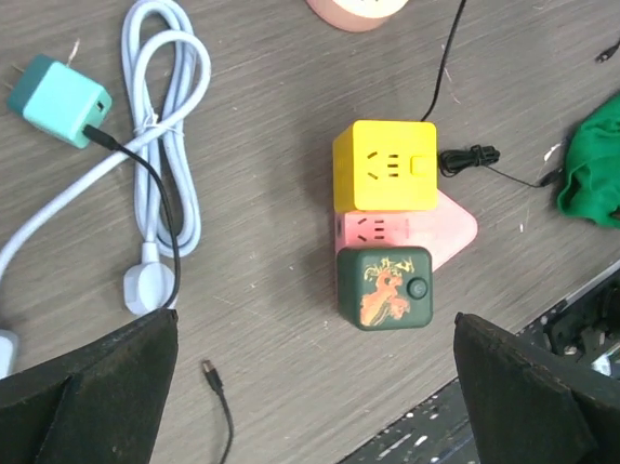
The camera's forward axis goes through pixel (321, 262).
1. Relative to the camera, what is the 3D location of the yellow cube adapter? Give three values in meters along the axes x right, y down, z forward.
(0.041, -0.074, 0.309)
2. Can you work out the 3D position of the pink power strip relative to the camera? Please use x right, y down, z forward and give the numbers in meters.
(0.096, -0.027, 0.384)
